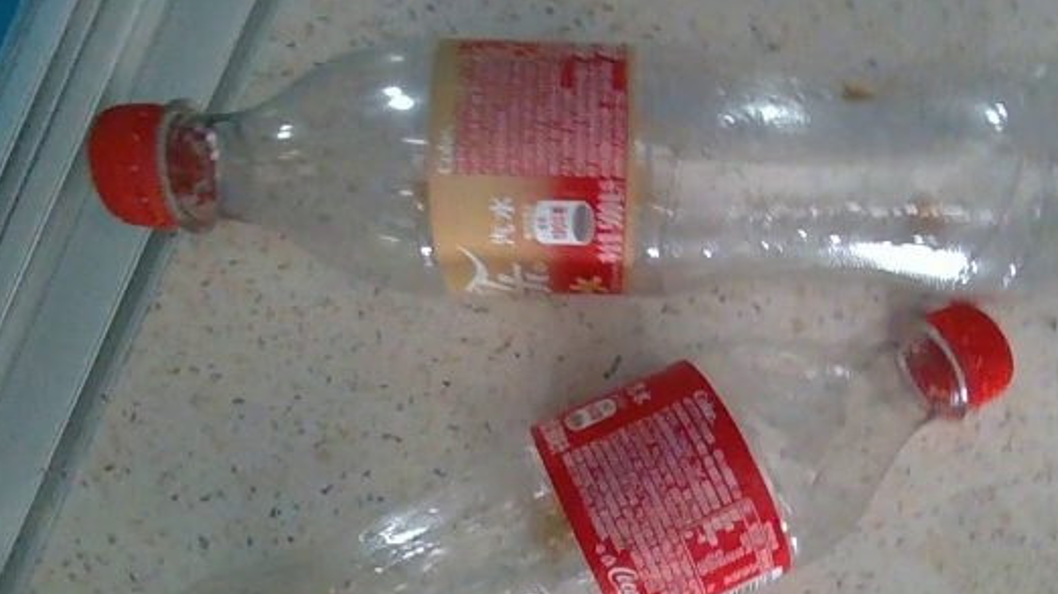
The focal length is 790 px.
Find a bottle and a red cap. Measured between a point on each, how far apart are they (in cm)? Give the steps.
Bottle: at (465, 165), depth: about 17.0 cm
Red cap: at (128, 132), depth: about 18.2 cm
Gap across the image: about 8.2 cm
Depth gap = 18.2 - 17.0 = 1.2 cm
Total distance = sqrt(gap across the image^2 + depth gap^2) = sqrt(8.2^2 + 1.2^2) = 8.3 cm
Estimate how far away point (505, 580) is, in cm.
23.3
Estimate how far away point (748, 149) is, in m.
0.182
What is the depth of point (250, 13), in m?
0.228
